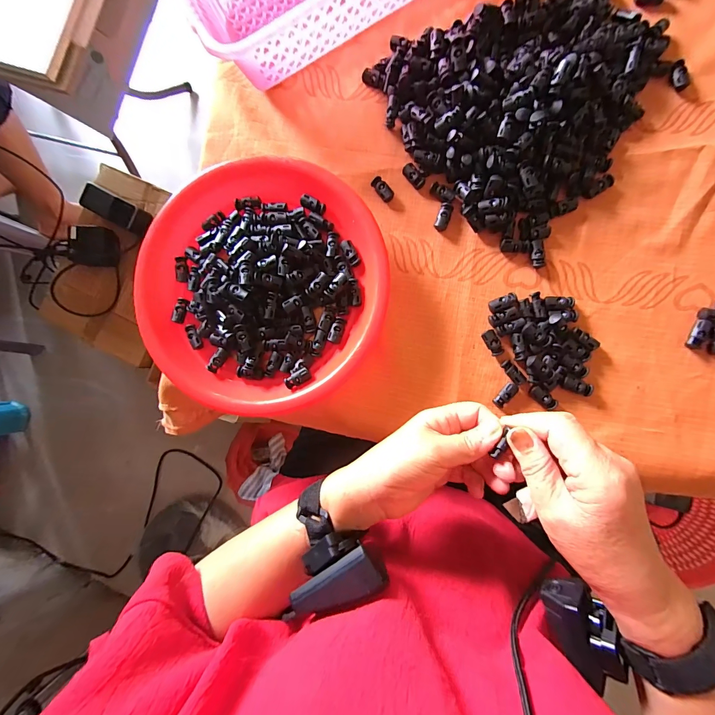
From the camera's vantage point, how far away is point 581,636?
24.3cm

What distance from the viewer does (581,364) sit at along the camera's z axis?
32.8 centimetres

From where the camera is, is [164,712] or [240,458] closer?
[164,712]

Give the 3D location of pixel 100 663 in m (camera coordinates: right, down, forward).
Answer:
(-0.148, 0.176, 0.194)

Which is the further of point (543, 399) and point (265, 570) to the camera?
point (543, 399)

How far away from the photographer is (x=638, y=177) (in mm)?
339

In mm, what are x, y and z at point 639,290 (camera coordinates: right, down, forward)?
(280, -67, 335)

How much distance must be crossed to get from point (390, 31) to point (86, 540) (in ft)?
4.574

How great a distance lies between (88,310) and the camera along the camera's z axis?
2.476 feet

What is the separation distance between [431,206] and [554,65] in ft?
0.529

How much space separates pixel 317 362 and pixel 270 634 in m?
0.226

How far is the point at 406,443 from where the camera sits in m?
0.271

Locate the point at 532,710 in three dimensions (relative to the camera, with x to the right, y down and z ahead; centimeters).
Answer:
(10.0, 20.2, 19.3)

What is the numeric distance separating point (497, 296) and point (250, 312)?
25.6 centimetres

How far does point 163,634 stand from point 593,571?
0.941 ft

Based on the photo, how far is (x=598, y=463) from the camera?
0.211 m

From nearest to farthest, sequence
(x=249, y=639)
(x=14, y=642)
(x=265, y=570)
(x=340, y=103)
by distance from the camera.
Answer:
1. (x=249, y=639)
2. (x=265, y=570)
3. (x=340, y=103)
4. (x=14, y=642)

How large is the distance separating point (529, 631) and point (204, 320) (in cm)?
39.3

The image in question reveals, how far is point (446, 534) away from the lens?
32.9 cm

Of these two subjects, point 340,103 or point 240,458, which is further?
point 240,458

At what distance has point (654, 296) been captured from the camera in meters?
0.334

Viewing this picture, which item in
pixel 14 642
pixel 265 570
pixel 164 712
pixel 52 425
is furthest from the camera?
pixel 52 425

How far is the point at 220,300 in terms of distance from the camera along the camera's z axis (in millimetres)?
343
